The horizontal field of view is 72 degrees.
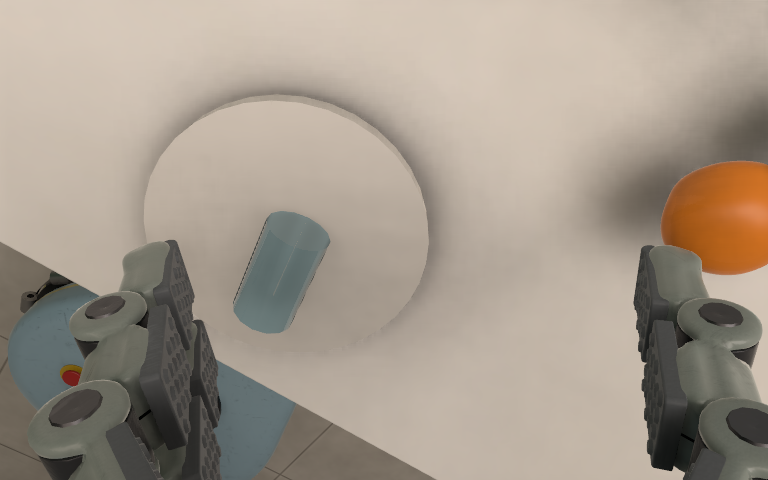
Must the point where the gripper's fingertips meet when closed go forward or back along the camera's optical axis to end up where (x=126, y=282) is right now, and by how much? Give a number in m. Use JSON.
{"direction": "back", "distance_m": 0.024}

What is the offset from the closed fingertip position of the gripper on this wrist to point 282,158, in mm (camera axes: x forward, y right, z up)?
(27, -41, 41)

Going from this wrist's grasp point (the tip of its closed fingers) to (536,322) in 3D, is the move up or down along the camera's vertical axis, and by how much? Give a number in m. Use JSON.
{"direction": "down", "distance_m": 0.020}

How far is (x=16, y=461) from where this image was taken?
1.377 metres

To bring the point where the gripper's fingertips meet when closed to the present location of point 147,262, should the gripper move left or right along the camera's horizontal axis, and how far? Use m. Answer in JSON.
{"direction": "left", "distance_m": 0.064}

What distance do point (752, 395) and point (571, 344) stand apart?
13.4 centimetres

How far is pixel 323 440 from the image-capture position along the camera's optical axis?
1.321m

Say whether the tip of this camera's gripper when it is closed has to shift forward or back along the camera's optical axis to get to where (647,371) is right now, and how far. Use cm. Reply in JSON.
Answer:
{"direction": "back", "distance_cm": 3.6}

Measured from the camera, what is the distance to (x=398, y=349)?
230mm

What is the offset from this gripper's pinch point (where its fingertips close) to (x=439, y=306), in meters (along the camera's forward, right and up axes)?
(0.074, 0.015, -0.013)

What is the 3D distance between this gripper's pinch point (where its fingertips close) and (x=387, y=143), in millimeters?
54

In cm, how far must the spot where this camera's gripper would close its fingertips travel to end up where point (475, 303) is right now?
8.0

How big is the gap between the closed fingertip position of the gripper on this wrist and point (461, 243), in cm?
6.5

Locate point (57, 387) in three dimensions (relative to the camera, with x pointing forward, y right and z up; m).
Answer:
(0.897, -0.553, -0.250)

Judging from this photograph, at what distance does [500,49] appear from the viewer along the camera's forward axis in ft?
0.559

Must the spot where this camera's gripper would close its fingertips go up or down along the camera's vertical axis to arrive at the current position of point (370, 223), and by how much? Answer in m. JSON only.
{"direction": "up", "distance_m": 0.020}

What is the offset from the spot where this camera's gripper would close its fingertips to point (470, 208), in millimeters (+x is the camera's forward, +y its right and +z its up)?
(53, 25, 26)

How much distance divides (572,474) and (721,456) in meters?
0.209

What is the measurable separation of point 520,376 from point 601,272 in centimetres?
6.0

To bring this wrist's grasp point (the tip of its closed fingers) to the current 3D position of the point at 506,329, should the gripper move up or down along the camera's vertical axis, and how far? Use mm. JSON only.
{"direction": "down", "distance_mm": 24}
